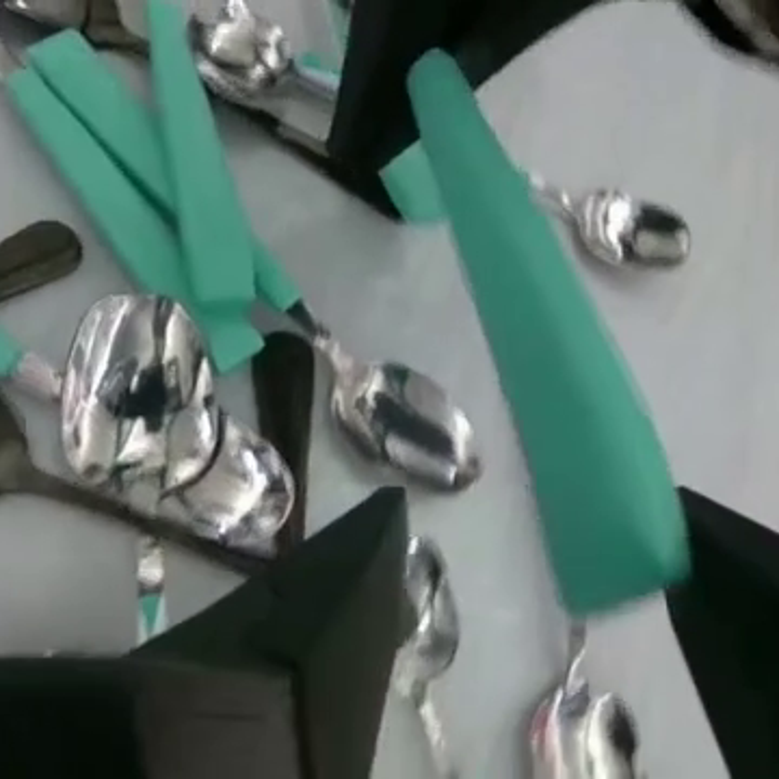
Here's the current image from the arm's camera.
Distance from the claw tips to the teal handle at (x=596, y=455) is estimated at 25 millimeters.
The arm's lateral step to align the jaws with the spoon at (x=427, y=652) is 21 millimeters left.
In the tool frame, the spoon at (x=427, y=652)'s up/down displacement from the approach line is 95 millimeters down.
